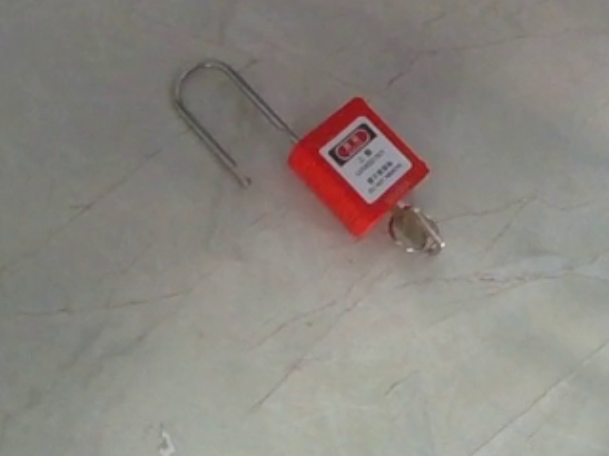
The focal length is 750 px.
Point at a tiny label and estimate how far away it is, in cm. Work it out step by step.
Pixel: (369, 159)
Edge pixels: (343, 134), (391, 186)
Apparent span = sqrt((391 - 343)^2 + (186 - 134)^2) = 71 px
True span ≈ 2.9 cm
Distance = focal length * true span / apparent span = 750 * 2.9 / 71 = 30.6 cm
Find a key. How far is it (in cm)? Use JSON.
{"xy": [415, 229], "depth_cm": 31.6}
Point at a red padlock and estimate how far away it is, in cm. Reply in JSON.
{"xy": [346, 189], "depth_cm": 30.0}
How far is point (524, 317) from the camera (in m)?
0.319
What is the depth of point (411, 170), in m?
0.310
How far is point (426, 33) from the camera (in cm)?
36.9
